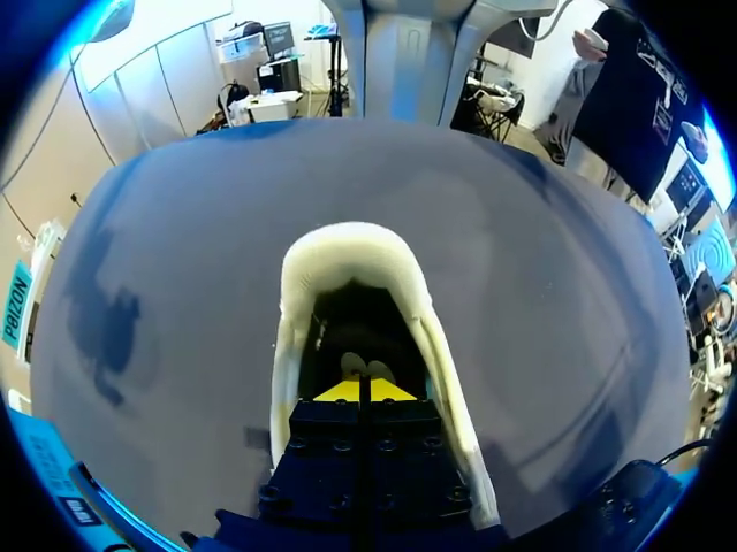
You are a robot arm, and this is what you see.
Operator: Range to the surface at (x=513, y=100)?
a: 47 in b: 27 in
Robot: a: 47 in
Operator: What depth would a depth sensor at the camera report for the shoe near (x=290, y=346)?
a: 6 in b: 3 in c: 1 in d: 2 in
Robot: b: 3 in
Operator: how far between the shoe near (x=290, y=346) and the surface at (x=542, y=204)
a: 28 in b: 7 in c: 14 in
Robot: c: 14 in
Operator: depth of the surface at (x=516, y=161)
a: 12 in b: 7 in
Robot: a: 12 in
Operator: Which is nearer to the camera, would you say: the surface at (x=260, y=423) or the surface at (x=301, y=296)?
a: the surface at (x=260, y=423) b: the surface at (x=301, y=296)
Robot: b: the surface at (x=301, y=296)
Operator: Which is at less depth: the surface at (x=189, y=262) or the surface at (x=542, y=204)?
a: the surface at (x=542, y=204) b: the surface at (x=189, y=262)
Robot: b: the surface at (x=189, y=262)
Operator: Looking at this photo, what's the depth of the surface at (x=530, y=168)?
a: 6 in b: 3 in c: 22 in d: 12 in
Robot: d: 12 in
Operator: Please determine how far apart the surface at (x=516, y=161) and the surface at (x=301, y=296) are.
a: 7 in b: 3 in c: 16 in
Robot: c: 16 in
